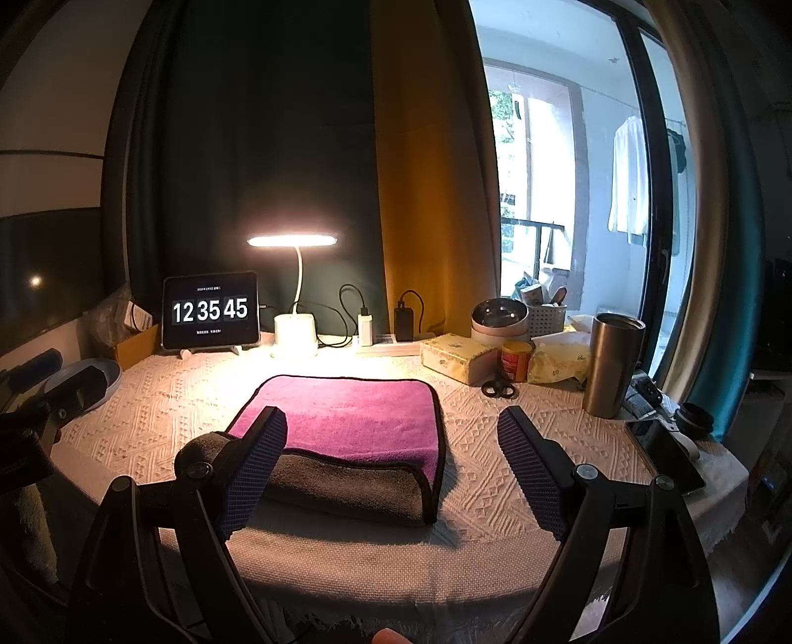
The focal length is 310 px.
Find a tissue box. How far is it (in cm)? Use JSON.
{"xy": [460, 358], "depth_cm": 51.0}
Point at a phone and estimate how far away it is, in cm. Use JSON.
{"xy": [644, 434], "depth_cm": 30.2}
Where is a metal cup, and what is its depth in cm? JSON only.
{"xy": [617, 336], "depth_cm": 34.1}
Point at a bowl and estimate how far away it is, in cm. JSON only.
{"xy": [499, 316], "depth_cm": 60.8}
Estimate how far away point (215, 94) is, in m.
0.500
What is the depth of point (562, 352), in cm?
46.5
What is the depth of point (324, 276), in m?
0.666
